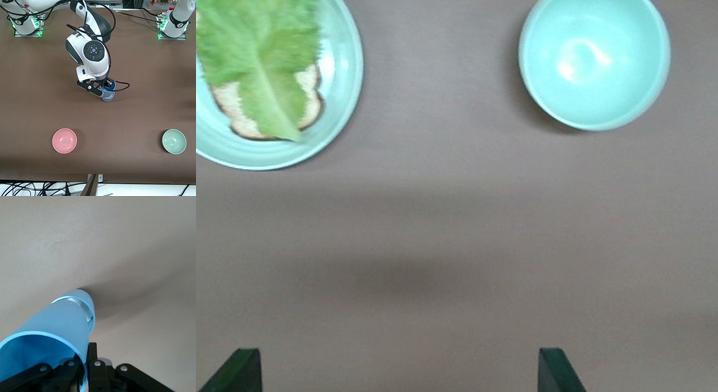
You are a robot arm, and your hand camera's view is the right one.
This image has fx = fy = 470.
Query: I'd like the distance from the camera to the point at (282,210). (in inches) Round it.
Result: Estimated at 18 inches.
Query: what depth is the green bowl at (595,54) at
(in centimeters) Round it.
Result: It's roughly 47 centimeters from the lens.
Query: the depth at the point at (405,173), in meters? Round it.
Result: 0.48 meters, roughly.
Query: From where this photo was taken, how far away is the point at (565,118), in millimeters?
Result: I'd say 442 millimeters.
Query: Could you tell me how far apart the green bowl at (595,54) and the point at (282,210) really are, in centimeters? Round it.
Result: Roughly 35 centimeters in a straight line.
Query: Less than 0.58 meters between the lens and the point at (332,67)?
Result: Yes
